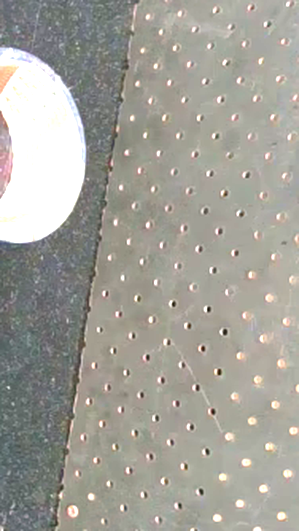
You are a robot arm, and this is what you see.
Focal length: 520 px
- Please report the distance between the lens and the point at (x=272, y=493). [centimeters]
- around 30.9 centimetres
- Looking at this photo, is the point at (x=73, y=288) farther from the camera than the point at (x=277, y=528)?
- yes
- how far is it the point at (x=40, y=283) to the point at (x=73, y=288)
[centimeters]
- around 3.4 centimetres
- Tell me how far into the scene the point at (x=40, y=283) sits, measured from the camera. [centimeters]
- around 33.4 centimetres
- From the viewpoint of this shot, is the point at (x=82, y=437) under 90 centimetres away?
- yes
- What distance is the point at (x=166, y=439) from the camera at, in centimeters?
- around 34.0 centimetres
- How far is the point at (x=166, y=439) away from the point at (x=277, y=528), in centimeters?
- around 8.5 centimetres
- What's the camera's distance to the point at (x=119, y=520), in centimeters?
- around 34.6 centimetres
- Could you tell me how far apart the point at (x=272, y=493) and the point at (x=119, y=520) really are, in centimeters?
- around 10.6 centimetres
